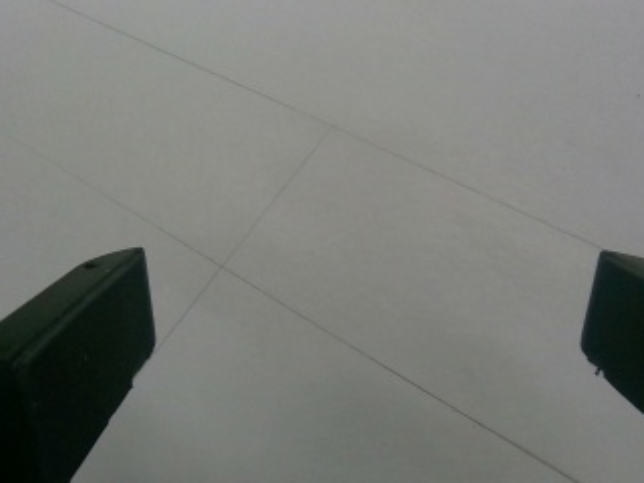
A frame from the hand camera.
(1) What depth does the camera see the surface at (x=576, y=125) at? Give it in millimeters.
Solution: 218 mm
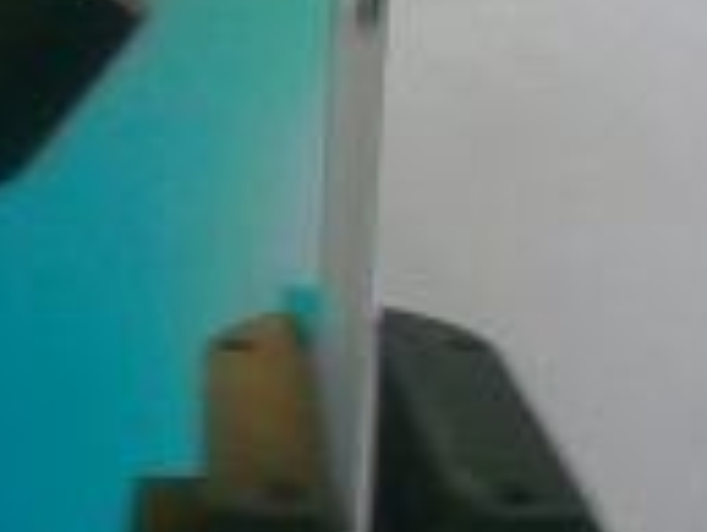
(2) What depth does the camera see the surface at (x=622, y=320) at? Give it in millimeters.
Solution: 290 mm
